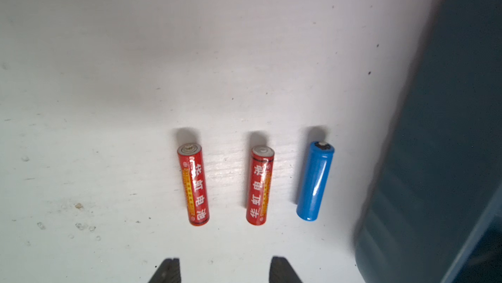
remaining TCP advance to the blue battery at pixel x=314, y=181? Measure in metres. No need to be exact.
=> ~0.05 metres.
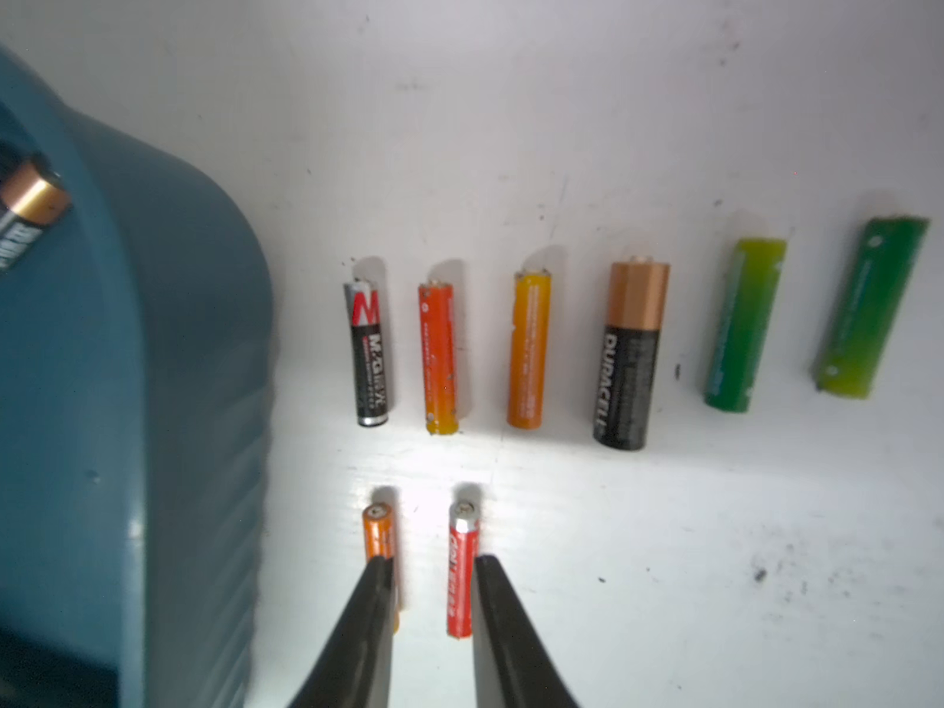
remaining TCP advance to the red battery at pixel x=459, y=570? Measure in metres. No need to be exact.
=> ~0.02 metres.
